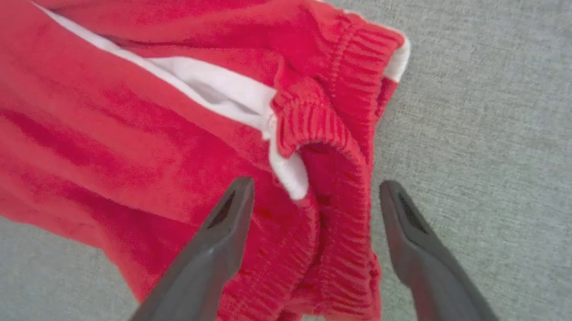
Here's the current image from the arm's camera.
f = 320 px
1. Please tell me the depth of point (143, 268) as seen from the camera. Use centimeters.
Its depth is about 13.6 centimeters.
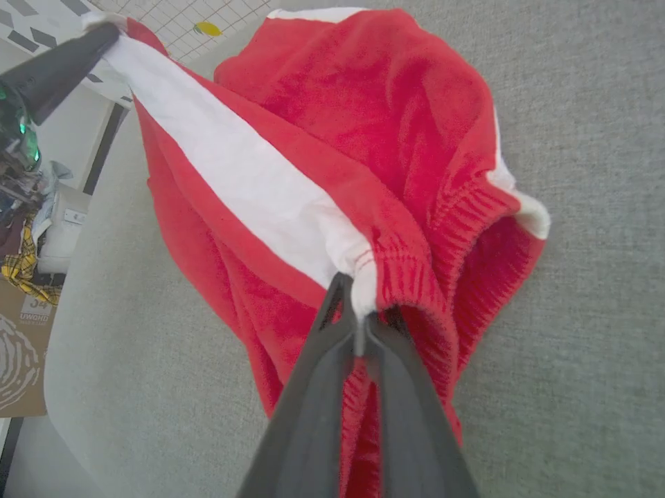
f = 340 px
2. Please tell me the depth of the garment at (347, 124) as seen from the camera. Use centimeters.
Its depth is about 17.5 centimeters.
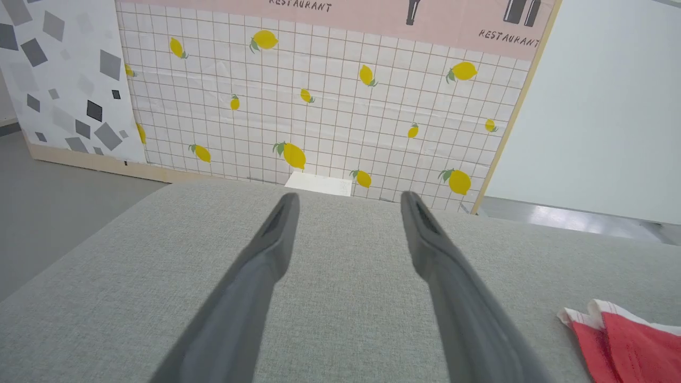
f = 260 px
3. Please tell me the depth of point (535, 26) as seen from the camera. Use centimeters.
Its depth is about 68.4 centimeters.
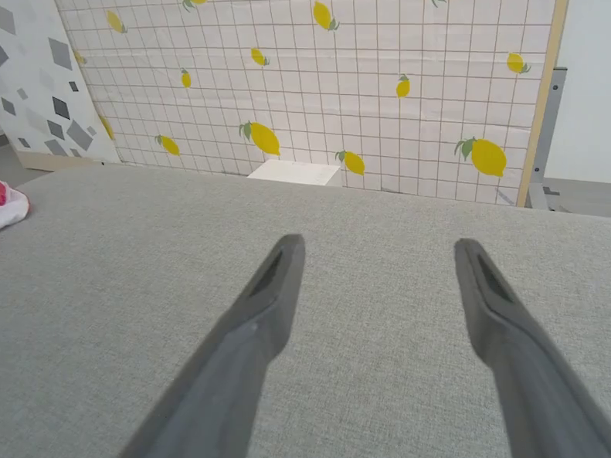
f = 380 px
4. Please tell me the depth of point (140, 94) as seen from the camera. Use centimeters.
Its depth is about 114.5 centimeters.
